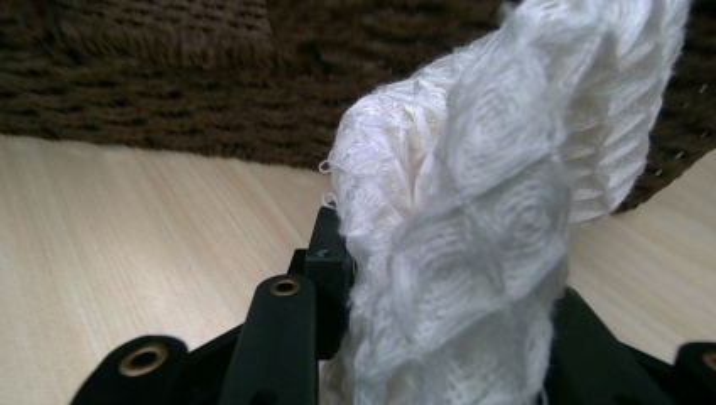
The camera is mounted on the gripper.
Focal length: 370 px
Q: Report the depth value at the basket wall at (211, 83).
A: 14.3 centimeters
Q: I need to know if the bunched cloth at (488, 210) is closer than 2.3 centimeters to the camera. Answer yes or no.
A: No
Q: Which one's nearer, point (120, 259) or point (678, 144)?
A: Point (678, 144)
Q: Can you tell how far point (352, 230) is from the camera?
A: 7.9 centimeters
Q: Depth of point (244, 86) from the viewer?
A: 14.1 centimeters
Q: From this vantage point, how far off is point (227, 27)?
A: 11.6 centimeters
